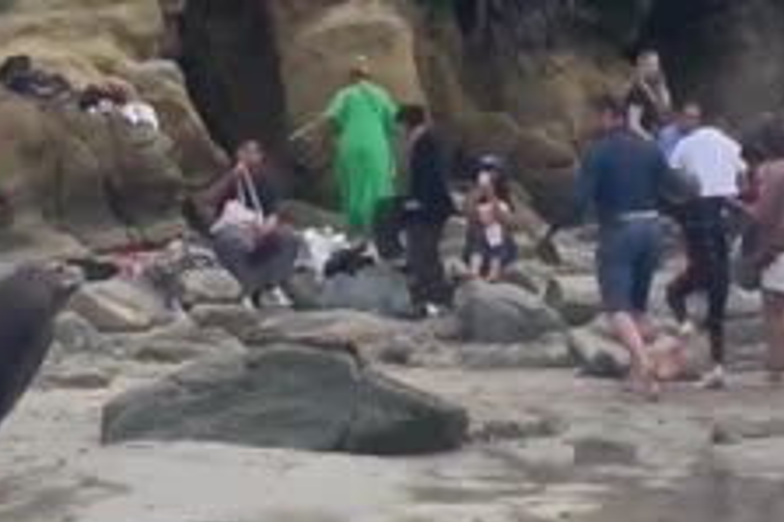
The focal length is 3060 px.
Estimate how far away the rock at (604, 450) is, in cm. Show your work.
Opposite edges: (573, 450), (637, 451)
True size ~ 29.8 cm
Size in pixels = sqrt((637 - 573)**2 + (451 - 450)**2) = 64 px
Depth = focal length * true size / size in pixels = 3060 * 29.8 / 64 = 1424.8 cm
